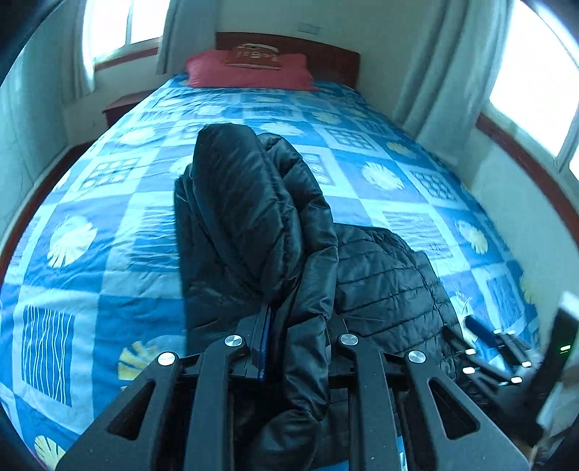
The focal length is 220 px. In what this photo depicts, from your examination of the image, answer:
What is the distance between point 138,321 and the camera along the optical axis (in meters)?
0.224

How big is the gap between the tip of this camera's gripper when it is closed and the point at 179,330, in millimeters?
191

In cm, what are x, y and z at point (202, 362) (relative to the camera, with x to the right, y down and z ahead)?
(-3.0, 4.1, 6.2)

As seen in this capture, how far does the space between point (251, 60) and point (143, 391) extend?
4.961 ft

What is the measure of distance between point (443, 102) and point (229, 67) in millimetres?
1165

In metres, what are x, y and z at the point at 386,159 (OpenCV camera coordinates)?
(0.319, -0.279, 0.668)

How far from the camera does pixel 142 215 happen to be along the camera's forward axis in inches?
13.17

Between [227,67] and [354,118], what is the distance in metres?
0.826

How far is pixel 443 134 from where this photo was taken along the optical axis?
647 millimetres

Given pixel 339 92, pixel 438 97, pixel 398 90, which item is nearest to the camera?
pixel 438 97

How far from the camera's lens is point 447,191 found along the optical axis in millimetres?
639

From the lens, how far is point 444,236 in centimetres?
46.8

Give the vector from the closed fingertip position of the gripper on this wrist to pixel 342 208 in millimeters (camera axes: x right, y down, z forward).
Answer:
(105, -105, 323)

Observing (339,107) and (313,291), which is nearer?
(313,291)

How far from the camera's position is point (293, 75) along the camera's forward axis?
43.38 inches

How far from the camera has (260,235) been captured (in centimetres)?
11.1

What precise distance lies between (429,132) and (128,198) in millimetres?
1013

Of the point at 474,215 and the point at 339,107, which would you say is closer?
the point at 474,215

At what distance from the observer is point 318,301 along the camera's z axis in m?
0.100

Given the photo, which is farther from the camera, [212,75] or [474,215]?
[212,75]

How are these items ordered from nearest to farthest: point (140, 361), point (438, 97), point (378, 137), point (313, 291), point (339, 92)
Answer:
point (313, 291) < point (140, 361) < point (438, 97) < point (378, 137) < point (339, 92)

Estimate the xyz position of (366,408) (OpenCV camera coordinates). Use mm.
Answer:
(20, 44, 45)

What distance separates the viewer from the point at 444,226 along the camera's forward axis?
0.496 meters

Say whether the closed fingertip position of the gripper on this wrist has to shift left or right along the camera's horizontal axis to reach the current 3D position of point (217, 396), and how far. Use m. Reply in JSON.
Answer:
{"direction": "left", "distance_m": 0.021}

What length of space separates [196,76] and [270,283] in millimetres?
1454

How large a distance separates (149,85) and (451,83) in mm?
1993

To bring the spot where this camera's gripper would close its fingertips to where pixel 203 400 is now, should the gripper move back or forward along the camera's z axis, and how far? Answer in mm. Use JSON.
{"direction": "back", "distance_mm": 84}
